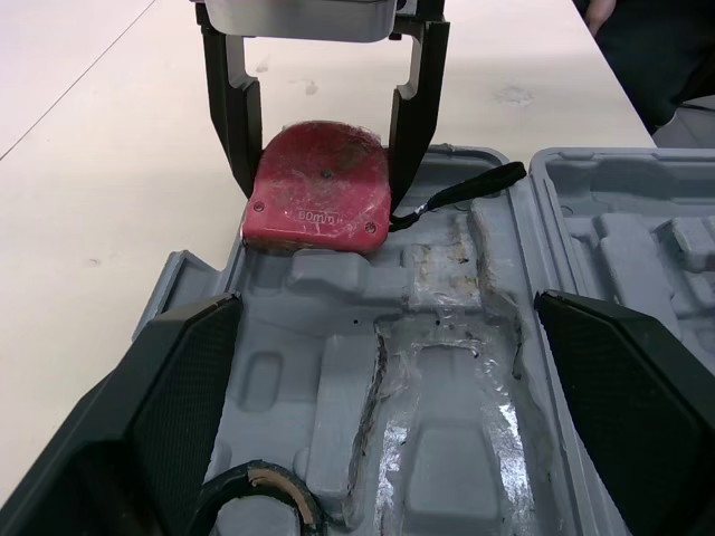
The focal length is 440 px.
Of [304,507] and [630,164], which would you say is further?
[630,164]

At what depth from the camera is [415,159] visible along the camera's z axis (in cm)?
17.0

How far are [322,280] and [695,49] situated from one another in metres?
1.037

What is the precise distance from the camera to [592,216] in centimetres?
20.0

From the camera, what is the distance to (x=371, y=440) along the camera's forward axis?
0.138 m

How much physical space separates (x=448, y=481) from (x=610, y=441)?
0.067 m

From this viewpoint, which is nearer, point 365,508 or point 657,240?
point 365,508

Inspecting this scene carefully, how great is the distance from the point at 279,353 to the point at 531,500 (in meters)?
0.093

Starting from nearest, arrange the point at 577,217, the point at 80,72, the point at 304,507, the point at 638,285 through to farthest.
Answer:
the point at 304,507
the point at 638,285
the point at 577,217
the point at 80,72

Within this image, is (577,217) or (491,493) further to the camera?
(577,217)

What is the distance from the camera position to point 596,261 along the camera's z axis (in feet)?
0.567

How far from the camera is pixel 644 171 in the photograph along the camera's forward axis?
193 millimetres

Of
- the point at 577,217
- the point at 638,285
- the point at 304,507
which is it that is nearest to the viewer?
the point at 304,507

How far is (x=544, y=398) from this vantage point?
129mm

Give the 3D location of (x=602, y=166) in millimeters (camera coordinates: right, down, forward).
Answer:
(111, -46, 194)

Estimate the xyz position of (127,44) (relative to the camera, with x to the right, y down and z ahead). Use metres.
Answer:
(-0.199, -0.198, 0.379)

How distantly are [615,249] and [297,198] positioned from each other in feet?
0.411

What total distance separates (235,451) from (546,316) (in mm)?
102

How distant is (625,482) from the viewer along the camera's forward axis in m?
0.069

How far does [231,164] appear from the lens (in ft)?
0.585

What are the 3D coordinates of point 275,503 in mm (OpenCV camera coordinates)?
(-22, 65, 121)

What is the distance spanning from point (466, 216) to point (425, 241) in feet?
0.078

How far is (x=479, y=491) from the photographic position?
4.96 inches
